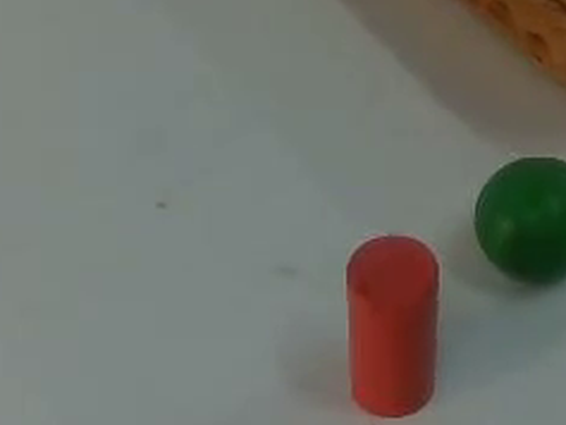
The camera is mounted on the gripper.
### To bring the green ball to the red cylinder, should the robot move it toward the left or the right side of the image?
Left.

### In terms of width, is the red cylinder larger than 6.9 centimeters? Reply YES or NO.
NO.

